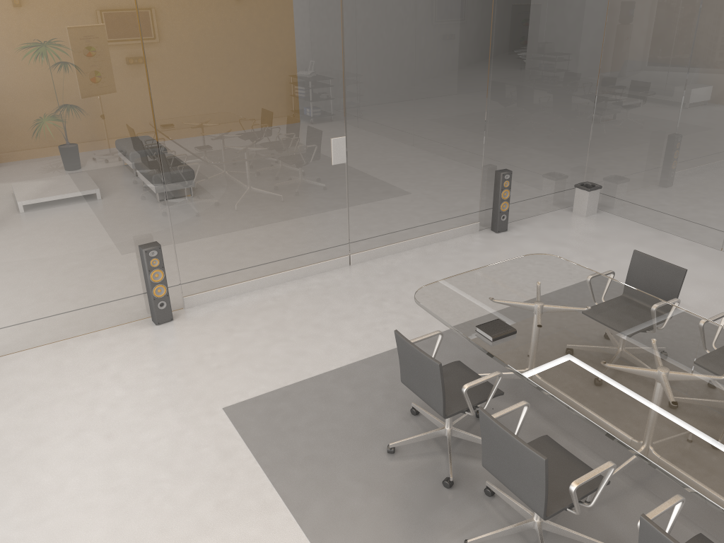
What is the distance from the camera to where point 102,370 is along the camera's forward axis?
15.5 feet

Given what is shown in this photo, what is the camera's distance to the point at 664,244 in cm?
675

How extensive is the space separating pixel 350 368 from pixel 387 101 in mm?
2667

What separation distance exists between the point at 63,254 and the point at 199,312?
120 centimetres

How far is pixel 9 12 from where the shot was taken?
419cm

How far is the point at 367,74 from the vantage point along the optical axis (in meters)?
5.73

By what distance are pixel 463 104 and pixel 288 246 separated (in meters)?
2.33

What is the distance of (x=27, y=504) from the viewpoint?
3.53 metres

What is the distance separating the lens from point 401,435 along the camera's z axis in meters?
4.00

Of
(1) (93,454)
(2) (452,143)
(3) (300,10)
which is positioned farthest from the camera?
(2) (452,143)

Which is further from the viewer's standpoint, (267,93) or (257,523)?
(267,93)

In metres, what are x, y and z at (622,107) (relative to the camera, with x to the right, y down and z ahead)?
(2.98, -1.87, 7.17)

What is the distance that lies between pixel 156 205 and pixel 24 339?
148 centimetres

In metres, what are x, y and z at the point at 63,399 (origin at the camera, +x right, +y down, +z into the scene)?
(-2.10, 0.90, 4.42)

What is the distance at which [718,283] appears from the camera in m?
5.88

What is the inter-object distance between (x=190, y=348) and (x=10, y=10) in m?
2.68

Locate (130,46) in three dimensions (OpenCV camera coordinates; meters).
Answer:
(-1.71, -1.67, 4.64)

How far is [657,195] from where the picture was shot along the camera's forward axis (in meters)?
7.04

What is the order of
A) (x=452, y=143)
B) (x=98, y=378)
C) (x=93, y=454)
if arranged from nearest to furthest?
1. (x=93, y=454)
2. (x=98, y=378)
3. (x=452, y=143)

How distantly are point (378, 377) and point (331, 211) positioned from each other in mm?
2041

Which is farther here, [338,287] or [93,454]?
[338,287]

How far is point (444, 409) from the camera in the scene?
136 inches

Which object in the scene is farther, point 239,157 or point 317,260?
point 317,260
